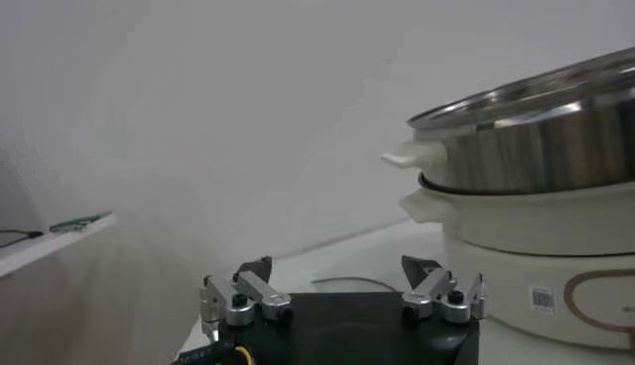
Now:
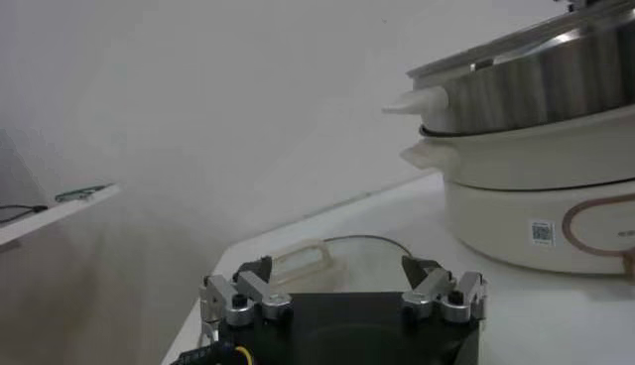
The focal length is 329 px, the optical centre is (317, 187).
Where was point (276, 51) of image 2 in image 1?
[280, 85]
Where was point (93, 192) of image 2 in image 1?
[88, 224]
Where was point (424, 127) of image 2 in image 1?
[423, 176]
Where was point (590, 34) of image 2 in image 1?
[592, 108]
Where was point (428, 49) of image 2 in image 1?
[430, 88]
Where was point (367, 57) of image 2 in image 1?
[370, 94]
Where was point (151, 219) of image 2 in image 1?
[146, 246]
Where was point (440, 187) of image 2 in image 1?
[439, 228]
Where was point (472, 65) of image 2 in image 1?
[474, 126]
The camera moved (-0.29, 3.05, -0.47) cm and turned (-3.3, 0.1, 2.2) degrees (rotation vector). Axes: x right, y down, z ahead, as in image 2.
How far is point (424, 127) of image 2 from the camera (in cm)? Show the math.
Match in image 1: (423, 176)
Lens distortion: small
Without the rotation = (423, 176) rotated by (3.3, -0.1, -2.2) degrees = (422, 153)
Parallax in y = 153 − 127 = 26 px
Pixels from centre = 153 − 187 = -34 px
Depth = (focal length × move down − pixels from centre × move ahead) / parallax = (329 × 3.05 − (-34) × (-0.47)) / 26 = (1003.45 − 15.98) / 26 = 987.47 / 26 = 38.0 cm
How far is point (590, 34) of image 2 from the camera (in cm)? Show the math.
Match in image 1: (592, 108)
Lens distortion: small
Without the rotation = (592, 108) rotated by (3.3, -0.1, -2.2) degrees = (592, 77)
Parallax in y = 77 − 34 = 43 px
Pixels from centre = 77 − 187 = -110 px
Depth = (focal length × move down − pixels from centre × move ahead) / parallax = (329 × 3.05 − (-110) × (-0.47)) / 43 = (1003.45 − 51.7) / 43 = 951.75 / 43 = 22.1 cm
